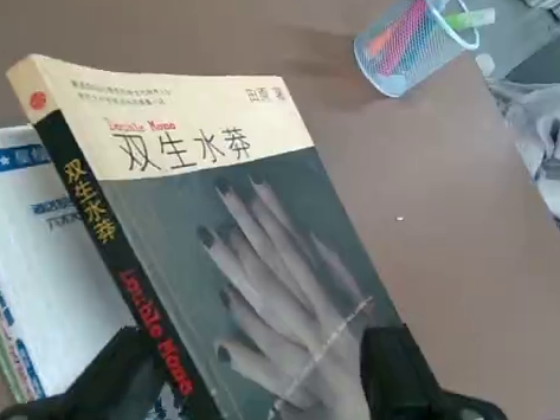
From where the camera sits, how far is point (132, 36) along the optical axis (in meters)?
0.301

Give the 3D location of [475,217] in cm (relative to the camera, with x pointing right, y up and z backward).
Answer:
(22.2, -0.8, -51.3)

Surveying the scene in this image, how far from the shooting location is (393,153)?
45.3cm

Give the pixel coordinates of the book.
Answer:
(245, 246)

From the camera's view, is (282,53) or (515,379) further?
(515,379)

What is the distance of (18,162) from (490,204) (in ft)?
1.698

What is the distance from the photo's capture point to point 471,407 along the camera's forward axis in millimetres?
95

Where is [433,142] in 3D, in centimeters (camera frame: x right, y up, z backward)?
(17.8, 7.8, -51.9)

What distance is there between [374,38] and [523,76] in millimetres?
788

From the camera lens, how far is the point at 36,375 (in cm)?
16.5

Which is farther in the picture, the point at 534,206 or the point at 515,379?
the point at 534,206

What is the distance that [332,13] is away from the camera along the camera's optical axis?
482 millimetres

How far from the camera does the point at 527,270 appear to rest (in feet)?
1.803

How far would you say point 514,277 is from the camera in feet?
1.704

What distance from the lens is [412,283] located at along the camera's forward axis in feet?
1.288

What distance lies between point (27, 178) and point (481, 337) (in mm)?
403

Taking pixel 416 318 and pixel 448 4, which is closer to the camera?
pixel 416 318

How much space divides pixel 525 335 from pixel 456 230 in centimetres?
13.7
